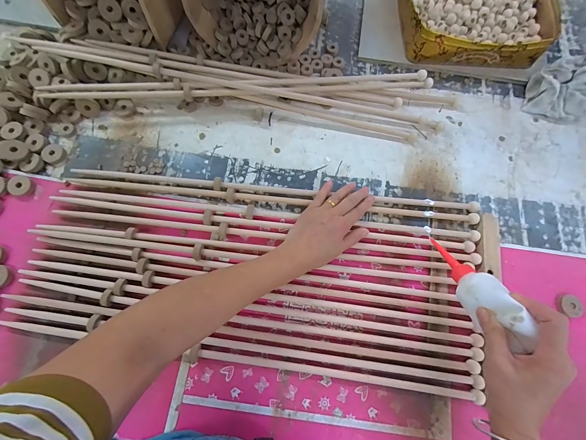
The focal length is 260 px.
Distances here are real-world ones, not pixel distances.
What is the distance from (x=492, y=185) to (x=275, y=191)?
0.40 meters

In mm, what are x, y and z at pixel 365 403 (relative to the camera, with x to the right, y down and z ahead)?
(106, 267, 386)

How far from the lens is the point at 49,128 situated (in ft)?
1.56

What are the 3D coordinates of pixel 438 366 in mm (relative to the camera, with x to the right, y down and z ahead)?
(218, 219, 397)

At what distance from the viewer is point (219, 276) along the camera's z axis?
1.076 ft

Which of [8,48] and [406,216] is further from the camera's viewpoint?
[8,48]

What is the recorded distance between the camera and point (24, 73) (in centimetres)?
46.7

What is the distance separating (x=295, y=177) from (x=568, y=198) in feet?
1.64

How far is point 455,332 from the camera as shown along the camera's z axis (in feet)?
1.35

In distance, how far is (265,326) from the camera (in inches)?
16.16

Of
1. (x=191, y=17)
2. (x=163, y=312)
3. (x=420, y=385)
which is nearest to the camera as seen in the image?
(x=163, y=312)

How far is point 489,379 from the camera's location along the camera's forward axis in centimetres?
30.5

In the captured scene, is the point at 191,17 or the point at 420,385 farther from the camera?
the point at 191,17

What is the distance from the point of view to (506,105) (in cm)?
53.6

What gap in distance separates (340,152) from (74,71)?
0.50 meters

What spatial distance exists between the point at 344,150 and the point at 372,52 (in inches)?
9.37

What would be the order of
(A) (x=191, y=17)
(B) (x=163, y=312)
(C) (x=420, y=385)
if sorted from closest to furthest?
(B) (x=163, y=312) < (C) (x=420, y=385) < (A) (x=191, y=17)

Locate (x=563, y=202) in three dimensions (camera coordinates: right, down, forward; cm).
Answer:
(49.0, -3.1, 48.0)

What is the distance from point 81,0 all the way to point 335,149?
0.50m

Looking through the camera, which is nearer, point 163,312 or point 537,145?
point 163,312

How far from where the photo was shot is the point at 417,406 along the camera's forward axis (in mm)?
387

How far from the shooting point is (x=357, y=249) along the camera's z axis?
1.470 feet

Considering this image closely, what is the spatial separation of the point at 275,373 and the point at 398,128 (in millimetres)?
481
